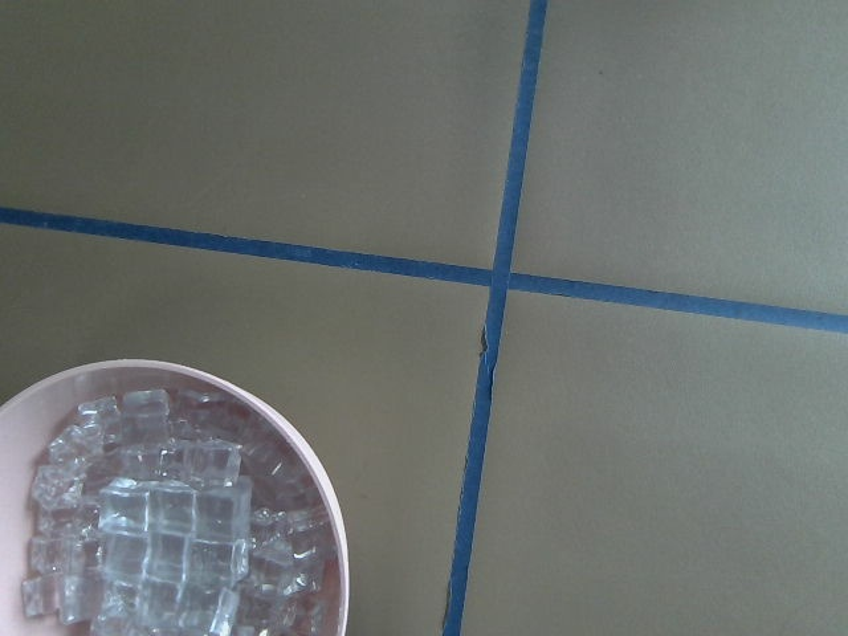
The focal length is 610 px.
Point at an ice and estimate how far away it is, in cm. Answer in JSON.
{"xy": [40, 590], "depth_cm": 32.7}
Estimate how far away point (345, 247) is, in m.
0.377
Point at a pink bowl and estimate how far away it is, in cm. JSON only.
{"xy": [31, 416], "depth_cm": 30.2}
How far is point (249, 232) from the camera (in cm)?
38.2
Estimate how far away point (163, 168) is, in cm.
38.8
